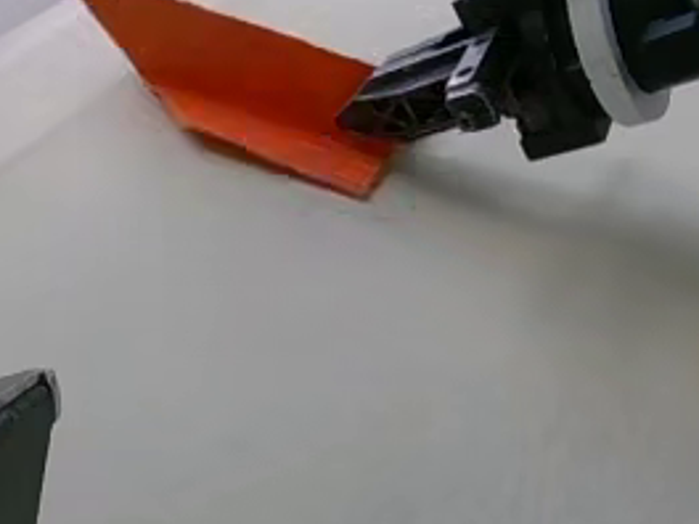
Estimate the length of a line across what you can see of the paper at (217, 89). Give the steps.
Physical size ≈ 4.6 cm
Endpoints: (201, 136), (244, 19)
Size in pixels = √((244 - 201)² + (136 - 19)²) = 125 px
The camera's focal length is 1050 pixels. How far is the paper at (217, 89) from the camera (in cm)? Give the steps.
Distance from the camera = focal length × physical size / size in pixels = 1050 × 4.6 / 125 = 38.6 cm
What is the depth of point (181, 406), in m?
0.287
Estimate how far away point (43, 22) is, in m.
0.464
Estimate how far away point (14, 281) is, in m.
0.321
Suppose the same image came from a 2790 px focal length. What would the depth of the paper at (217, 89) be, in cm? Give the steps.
Distance from the camera = focal length × physical size / size in pixels = 2790 × 4.6 / 125 = 102.7 cm
